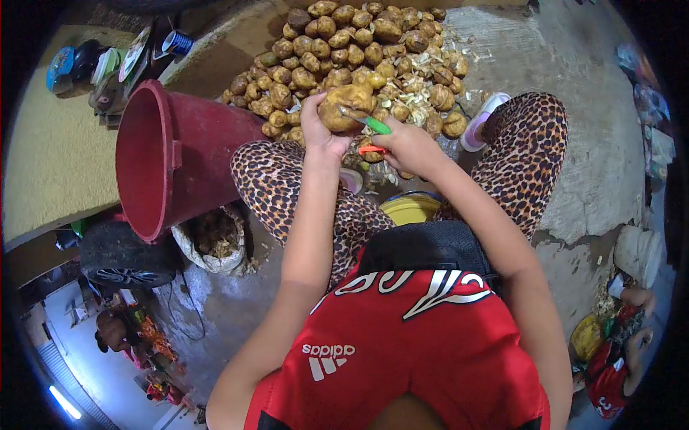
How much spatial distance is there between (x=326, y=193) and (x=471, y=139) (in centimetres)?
53.4

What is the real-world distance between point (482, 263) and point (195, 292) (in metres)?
1.52

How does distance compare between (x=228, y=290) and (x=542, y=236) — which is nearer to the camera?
(x=542, y=236)

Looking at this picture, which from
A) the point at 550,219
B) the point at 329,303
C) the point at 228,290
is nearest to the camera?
the point at 329,303

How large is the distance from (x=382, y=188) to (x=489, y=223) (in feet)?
1.75

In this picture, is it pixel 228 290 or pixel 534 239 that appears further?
pixel 228 290

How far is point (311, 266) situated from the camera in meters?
0.33

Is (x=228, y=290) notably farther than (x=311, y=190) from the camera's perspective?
Yes

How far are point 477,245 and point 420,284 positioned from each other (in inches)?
5.02

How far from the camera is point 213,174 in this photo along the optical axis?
0.49m

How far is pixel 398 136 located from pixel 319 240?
0.19 metres

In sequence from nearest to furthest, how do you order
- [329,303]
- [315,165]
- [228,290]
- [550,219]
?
[329,303], [315,165], [550,219], [228,290]

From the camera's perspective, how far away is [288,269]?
33.4cm

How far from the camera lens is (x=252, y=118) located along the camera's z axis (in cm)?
69.7

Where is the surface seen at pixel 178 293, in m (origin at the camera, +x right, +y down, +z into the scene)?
(-1.198, 0.581, 1.211)

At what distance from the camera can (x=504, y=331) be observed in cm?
14.9

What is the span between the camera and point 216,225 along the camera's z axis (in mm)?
873

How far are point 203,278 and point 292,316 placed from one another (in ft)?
3.87

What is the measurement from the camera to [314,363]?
6.76 inches

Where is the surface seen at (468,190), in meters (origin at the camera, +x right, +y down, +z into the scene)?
(0.188, -0.034, 0.293)

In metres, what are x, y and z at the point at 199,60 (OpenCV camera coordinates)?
(-0.496, -0.530, 0.506)

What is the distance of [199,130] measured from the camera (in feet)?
1.39

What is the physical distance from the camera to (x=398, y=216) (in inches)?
18.50
